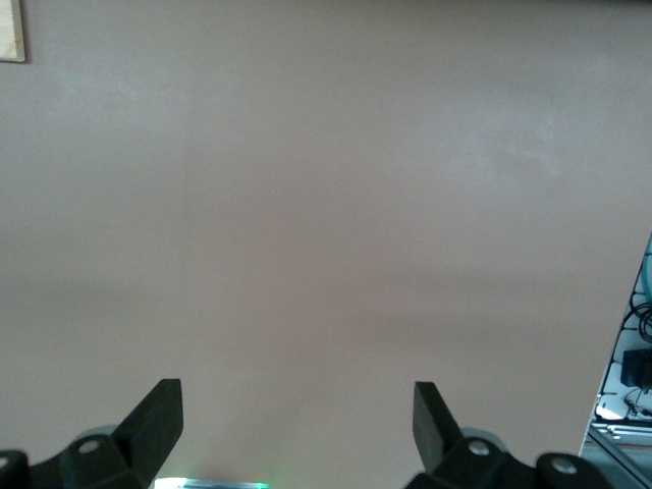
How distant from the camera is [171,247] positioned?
0.60 m

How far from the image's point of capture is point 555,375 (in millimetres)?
706

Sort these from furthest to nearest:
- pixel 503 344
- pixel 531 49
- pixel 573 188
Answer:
pixel 503 344, pixel 573 188, pixel 531 49

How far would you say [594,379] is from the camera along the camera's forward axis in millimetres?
714

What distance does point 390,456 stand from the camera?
716 millimetres

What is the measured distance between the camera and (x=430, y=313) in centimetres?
66.1

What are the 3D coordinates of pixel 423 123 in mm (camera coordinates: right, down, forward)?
(143, -185, 593)

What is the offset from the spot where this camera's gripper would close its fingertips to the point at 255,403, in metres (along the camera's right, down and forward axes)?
(-0.115, 0.210, 0.508)

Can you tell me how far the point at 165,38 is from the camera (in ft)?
1.78

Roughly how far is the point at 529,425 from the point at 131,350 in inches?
28.17

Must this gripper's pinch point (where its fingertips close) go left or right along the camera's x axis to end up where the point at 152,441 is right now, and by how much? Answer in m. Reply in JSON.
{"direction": "left", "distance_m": 0.045}

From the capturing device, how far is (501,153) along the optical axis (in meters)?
0.61

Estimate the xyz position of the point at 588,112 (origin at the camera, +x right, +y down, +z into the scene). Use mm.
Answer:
(405, -208, 608)

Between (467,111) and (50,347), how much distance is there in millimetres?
750

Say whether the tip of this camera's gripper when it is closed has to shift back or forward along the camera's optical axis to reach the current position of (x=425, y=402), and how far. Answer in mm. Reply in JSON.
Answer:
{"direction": "back", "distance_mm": 34}

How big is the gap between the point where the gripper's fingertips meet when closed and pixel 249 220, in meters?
0.47

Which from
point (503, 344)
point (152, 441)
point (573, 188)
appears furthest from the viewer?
point (503, 344)

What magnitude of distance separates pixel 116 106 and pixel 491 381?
751 millimetres

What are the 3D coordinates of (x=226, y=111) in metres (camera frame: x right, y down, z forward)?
(-0.147, -0.195, 0.568)

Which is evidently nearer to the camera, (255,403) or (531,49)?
(531,49)

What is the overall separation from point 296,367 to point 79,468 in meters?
0.59

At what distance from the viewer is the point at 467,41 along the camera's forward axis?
0.57m

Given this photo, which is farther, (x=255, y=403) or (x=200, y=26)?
(x=255, y=403)

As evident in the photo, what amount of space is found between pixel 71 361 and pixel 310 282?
0.41 meters

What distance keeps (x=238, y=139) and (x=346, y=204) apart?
188 mm

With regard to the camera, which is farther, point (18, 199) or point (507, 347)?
point (507, 347)

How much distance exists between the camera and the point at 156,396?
5.21 inches
